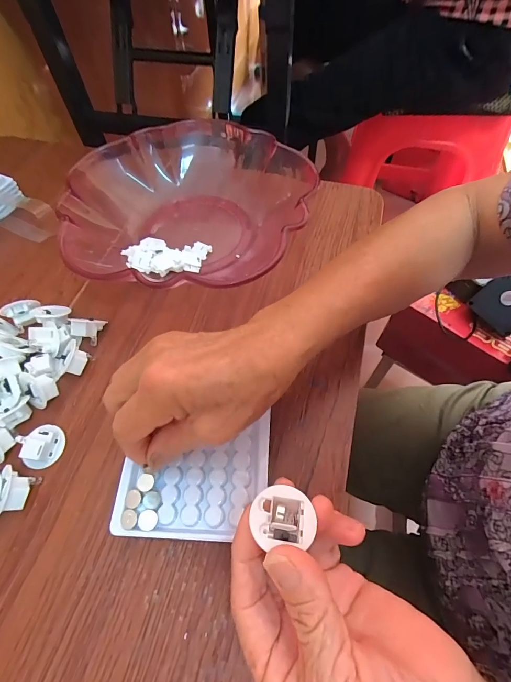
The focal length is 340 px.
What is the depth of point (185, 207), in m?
0.33
